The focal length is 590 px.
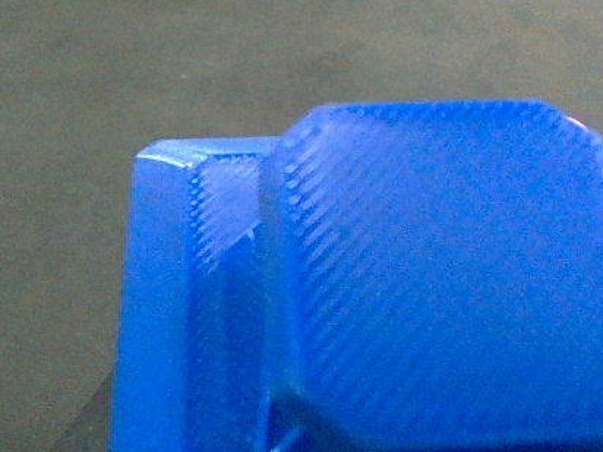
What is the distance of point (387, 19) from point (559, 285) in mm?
869

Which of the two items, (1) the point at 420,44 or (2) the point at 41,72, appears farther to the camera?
(1) the point at 420,44

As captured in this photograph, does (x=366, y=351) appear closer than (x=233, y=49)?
Yes

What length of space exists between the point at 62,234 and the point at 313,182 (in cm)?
44.6

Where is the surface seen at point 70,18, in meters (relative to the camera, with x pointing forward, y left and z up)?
(0.781, 0.315, 0.285)

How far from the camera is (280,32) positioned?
0.80 meters

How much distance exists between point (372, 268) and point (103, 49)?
740mm

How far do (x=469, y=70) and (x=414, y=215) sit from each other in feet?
2.47

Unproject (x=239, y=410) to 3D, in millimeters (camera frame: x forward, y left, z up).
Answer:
(68, 7, -21)

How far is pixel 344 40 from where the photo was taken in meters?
0.80

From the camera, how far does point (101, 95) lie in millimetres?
638

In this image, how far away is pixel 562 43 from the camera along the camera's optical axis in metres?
0.87

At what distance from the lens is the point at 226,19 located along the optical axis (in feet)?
2.69

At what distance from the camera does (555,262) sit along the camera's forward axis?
2.67 inches

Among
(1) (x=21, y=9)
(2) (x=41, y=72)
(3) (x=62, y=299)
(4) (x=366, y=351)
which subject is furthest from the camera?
(1) (x=21, y=9)

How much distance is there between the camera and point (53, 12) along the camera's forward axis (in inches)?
31.02

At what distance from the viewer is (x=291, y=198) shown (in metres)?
0.07

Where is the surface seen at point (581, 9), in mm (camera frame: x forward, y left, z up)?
(978, -459, 357)

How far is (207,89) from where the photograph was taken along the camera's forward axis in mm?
666

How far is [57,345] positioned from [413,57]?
58.3cm

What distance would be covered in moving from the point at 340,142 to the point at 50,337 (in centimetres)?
37.9

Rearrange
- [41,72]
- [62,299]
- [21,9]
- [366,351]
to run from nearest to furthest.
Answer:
[366,351] < [62,299] < [41,72] < [21,9]

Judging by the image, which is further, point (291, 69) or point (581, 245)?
point (291, 69)
